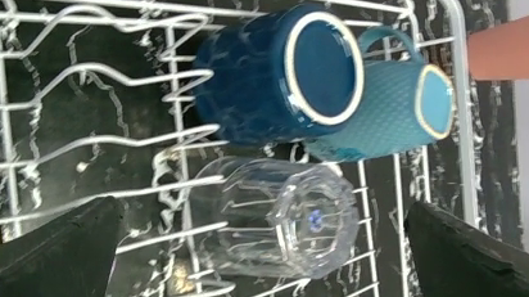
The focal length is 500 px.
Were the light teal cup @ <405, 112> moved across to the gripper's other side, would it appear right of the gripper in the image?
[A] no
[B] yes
A
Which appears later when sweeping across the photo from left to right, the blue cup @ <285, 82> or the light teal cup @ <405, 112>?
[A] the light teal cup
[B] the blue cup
A
